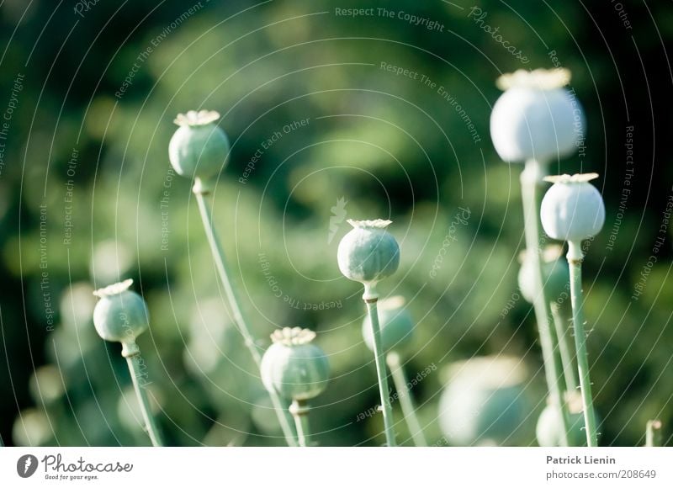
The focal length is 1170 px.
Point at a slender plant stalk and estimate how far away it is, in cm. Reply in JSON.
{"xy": [538, 296], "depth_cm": 46.8}
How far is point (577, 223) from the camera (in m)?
0.446
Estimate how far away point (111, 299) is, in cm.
47.4
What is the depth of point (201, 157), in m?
0.489
